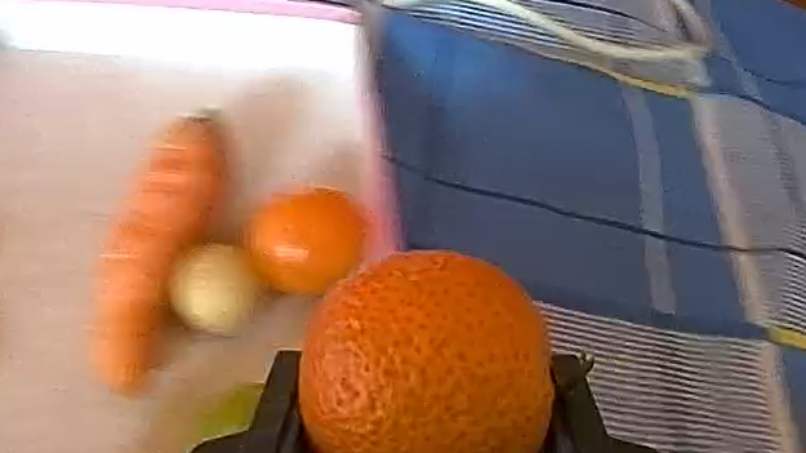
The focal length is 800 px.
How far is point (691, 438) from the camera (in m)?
0.232
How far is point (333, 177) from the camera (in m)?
0.285
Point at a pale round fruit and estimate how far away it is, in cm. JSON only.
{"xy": [218, 289], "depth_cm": 21.5}
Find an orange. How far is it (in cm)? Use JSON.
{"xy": [426, 359], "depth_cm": 9.5}
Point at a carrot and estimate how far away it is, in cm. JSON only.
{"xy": [168, 213], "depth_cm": 22.6}
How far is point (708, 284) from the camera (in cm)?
29.3
